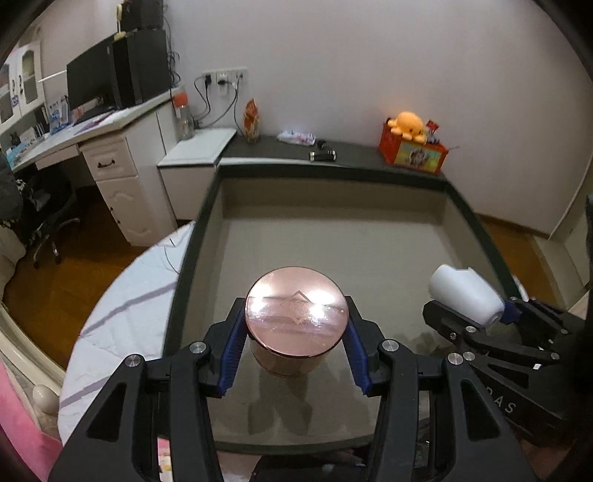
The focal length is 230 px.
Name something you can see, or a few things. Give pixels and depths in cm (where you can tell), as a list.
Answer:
- monitor (96, 78)
- white striped cloth (122, 296): 16.8 cm
- large open box (196, 230): 15.4 cm
- orange plush (409, 126): 85.7 cm
- dark low cabinet (348, 156): 102.2 cm
- round rose-gold tin (296, 315): 9.4 cm

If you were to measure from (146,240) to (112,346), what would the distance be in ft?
3.655

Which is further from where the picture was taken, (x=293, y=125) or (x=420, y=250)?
(x=293, y=125)

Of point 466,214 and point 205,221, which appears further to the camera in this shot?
point 466,214

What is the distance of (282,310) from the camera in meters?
0.095

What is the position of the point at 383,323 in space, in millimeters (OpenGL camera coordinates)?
(75, -64, -167)

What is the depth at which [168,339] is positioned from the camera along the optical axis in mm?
101

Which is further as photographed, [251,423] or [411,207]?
[411,207]

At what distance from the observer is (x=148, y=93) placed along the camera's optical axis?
71.0cm

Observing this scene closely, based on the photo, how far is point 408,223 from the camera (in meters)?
0.249

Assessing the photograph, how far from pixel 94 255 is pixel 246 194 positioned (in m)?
1.412

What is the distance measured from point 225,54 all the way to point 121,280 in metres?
1.163

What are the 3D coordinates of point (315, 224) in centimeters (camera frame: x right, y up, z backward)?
(2.6, 2.1, -23.8)

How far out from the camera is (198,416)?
0.044m

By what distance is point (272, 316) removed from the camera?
3.66 inches

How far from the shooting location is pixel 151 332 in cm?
15.1

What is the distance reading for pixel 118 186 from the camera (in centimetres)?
77.9

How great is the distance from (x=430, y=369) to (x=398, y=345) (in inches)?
0.65
